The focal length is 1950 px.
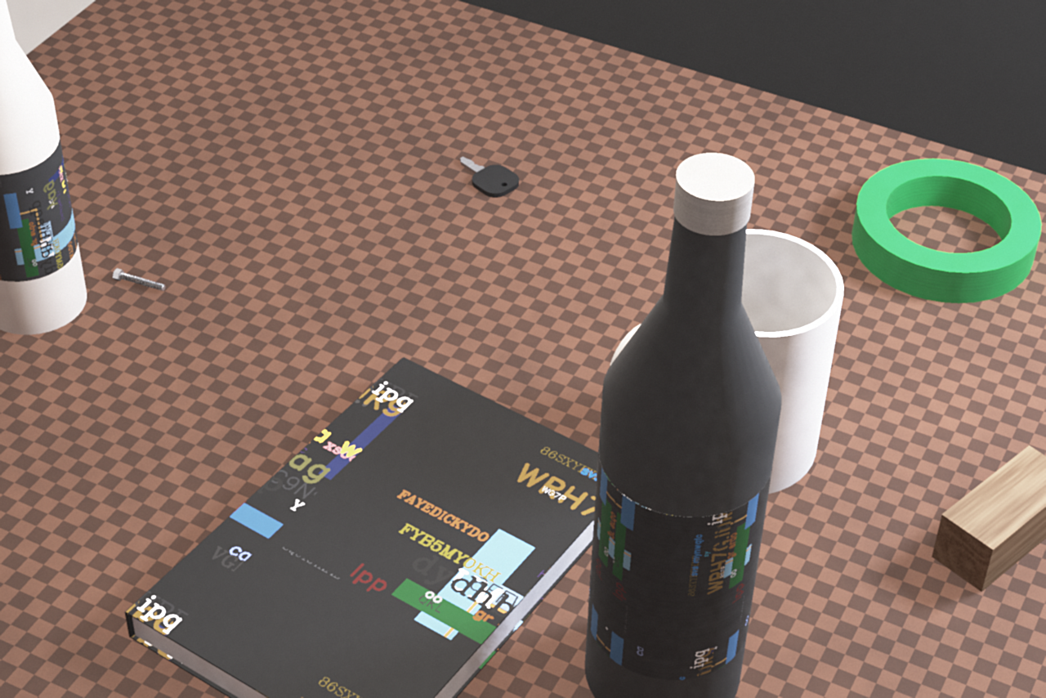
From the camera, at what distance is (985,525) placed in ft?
3.222

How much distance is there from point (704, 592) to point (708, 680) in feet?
0.217

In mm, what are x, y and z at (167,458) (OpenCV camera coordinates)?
(-191, 59, 1051)

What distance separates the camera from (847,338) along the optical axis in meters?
1.133

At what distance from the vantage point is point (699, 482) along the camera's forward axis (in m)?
0.808

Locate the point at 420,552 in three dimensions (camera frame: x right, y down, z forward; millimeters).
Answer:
(-51, 102, 978)

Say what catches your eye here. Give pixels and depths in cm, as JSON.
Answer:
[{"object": "bolt", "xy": [138, 280], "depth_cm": 115.3}, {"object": "block", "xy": [995, 521], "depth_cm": 98.4}]

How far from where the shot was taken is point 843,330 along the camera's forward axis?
3.735 ft

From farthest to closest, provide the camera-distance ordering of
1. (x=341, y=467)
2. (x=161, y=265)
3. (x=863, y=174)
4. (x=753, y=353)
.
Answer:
(x=863, y=174)
(x=161, y=265)
(x=341, y=467)
(x=753, y=353)

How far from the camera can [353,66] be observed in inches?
52.34

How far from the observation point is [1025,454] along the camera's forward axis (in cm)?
102.0

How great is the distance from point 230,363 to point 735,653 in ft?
1.176

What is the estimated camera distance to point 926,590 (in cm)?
99.2

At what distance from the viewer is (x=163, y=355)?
1.111m

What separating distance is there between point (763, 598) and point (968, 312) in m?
0.264

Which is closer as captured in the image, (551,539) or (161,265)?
(551,539)

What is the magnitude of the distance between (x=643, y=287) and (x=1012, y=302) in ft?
0.722

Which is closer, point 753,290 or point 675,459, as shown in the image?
point 675,459
